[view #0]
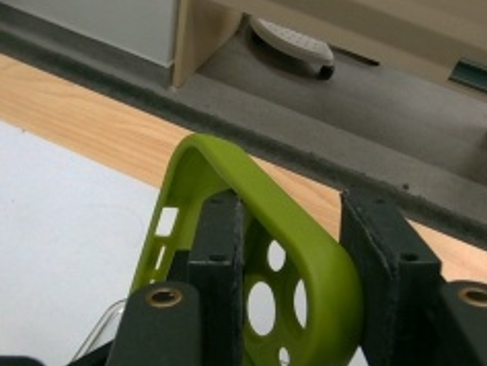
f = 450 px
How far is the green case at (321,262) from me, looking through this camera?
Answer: 86 mm
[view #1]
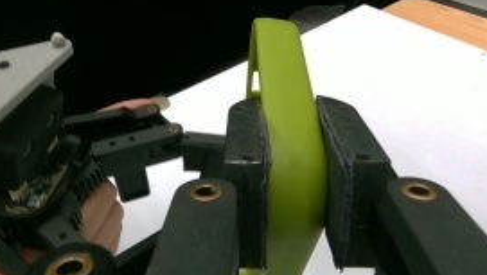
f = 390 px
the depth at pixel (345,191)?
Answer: 76 mm
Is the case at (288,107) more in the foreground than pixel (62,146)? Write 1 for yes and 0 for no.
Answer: 1
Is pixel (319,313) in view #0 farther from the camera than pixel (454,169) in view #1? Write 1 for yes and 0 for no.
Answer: 0
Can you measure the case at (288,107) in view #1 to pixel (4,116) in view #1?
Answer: 119 mm
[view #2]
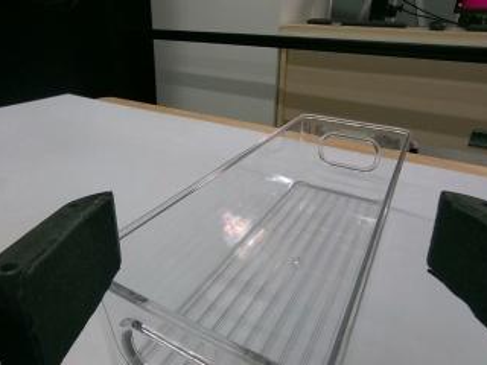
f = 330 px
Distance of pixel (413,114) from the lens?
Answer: 1321 mm
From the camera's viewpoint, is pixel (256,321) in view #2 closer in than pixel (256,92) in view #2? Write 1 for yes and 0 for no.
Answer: 1
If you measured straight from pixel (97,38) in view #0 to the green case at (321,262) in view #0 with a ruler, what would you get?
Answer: 1616 mm
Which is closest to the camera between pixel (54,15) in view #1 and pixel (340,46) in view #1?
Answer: pixel (340,46) in view #1
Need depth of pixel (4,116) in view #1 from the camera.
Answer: 156 mm
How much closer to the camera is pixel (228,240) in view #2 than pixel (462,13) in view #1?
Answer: 290 mm
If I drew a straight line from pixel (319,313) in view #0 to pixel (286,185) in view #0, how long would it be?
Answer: 287 mm
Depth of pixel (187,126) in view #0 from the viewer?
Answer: 1445 mm
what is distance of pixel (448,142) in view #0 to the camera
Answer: 1678 mm
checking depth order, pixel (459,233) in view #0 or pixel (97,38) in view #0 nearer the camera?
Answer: pixel (459,233) in view #0
